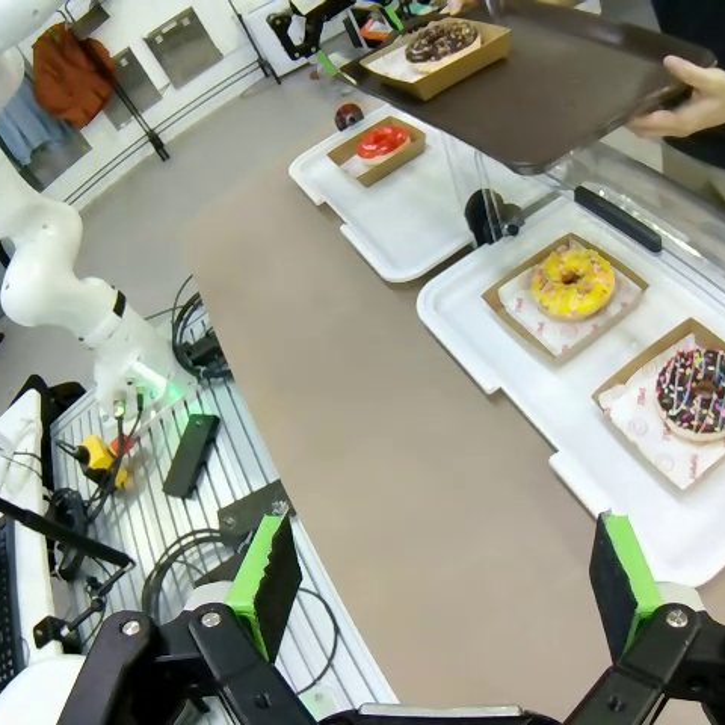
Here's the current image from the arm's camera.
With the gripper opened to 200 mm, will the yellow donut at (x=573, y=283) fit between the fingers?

Yes.

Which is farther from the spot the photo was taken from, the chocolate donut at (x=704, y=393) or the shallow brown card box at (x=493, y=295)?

That's the shallow brown card box.

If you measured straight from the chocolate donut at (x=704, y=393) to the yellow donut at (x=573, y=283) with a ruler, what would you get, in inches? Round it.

It's about 8 in.

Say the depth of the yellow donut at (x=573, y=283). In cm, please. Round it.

That's 59 cm.

